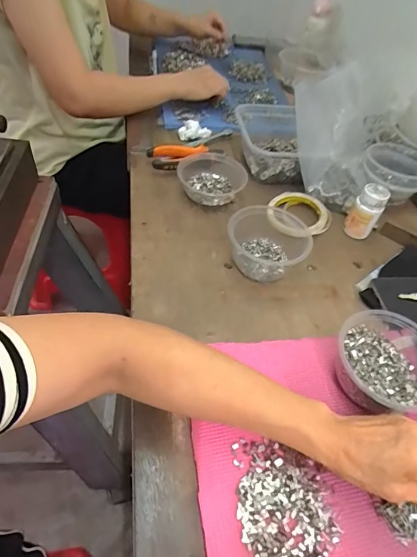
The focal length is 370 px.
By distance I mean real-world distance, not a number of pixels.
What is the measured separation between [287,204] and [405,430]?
0.41 m

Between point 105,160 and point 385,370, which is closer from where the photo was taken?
point 385,370

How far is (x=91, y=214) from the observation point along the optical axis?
1.00 m

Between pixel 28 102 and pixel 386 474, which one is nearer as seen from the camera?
pixel 386 474

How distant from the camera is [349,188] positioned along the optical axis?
639mm

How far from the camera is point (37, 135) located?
83.2 cm

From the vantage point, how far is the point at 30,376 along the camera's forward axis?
22.9 centimetres

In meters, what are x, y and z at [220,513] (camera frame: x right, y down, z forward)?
(0.011, 0.211, 0.336)

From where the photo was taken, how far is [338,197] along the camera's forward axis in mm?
641

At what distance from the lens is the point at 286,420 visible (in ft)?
1.09

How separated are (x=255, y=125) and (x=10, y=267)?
0.55 metres

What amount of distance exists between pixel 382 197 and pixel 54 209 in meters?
0.56

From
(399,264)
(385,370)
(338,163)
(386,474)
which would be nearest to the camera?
(386,474)

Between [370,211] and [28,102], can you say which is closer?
[370,211]

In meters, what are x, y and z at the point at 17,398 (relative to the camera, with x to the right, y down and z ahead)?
(-0.114, 0.071, 0.222)

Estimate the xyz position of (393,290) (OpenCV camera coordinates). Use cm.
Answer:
(26.1, 1.7, 52.5)

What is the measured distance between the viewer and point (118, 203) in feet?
3.27

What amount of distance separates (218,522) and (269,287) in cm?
29.0

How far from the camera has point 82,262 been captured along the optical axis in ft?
2.68

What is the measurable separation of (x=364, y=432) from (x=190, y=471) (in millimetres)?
166

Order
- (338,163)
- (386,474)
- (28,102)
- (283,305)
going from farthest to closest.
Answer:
(28,102) > (338,163) > (283,305) > (386,474)

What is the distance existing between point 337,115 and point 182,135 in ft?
0.95

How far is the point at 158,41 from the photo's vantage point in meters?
0.96
